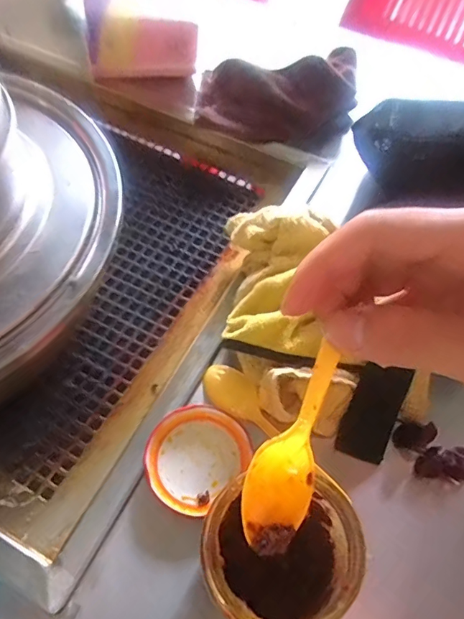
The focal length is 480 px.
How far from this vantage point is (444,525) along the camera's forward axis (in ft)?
1.500

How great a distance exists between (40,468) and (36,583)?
0.078 m

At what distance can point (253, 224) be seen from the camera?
39.2 centimetres

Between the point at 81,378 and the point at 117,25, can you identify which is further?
the point at 117,25

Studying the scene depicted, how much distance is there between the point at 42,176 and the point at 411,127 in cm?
30.6

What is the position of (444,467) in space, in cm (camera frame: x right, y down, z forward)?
(14.4, 10.7, 32.3)

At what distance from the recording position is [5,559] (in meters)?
0.286

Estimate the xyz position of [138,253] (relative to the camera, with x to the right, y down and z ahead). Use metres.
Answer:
(-0.086, -0.051, 0.437)

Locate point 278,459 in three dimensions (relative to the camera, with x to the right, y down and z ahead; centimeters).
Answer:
(2.0, 6.5, 20.8)

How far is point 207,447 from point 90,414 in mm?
97

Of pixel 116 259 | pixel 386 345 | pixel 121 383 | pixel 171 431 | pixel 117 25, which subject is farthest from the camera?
pixel 117 25

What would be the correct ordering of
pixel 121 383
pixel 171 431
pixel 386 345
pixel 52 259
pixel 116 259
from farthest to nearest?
1. pixel 116 259
2. pixel 121 383
3. pixel 171 431
4. pixel 52 259
5. pixel 386 345

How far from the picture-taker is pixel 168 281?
1.385ft

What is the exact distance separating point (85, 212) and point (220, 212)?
18.1cm

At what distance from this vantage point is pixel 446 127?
15.44 inches

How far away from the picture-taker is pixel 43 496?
1.078ft

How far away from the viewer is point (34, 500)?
326mm

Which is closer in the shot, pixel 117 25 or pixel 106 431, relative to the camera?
pixel 106 431

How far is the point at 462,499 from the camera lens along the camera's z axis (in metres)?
0.451

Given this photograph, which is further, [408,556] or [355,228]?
[408,556]

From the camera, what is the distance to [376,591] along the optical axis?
1.518 ft

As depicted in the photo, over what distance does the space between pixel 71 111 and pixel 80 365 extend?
194mm

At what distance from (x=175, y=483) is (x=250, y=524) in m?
0.126
